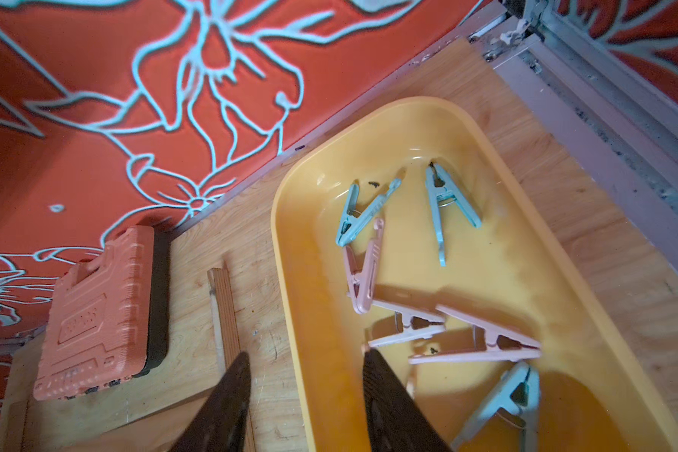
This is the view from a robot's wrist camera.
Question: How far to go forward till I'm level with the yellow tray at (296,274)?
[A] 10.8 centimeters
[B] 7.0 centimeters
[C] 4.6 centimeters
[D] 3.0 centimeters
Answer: A

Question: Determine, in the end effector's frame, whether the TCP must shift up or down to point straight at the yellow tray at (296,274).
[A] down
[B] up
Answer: A

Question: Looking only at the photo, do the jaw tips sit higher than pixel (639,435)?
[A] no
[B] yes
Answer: B

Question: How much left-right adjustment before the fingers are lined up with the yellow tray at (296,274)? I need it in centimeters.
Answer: 1.3 centimeters to the left

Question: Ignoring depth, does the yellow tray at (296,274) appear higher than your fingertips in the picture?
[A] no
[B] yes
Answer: B

